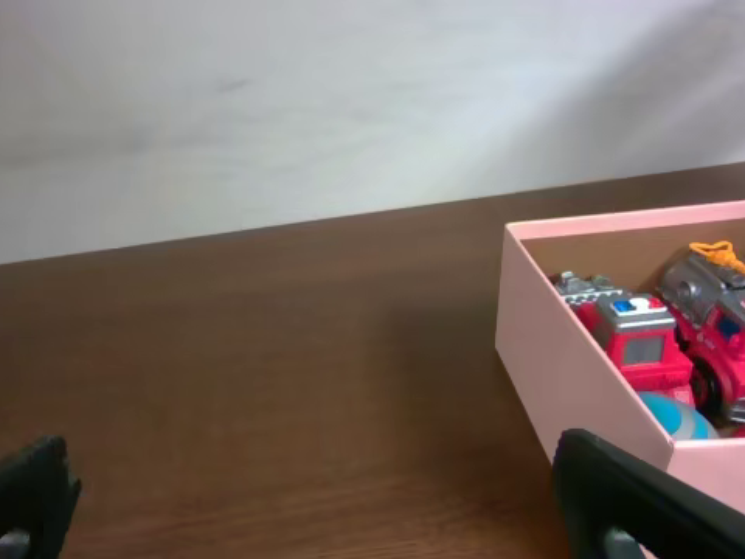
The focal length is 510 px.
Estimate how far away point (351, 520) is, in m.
0.27
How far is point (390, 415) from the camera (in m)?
0.34
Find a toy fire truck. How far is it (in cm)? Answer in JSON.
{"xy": [629, 320], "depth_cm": 27.2}
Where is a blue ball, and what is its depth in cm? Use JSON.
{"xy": [686, 426], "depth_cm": 25.6}
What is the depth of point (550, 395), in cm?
28.6
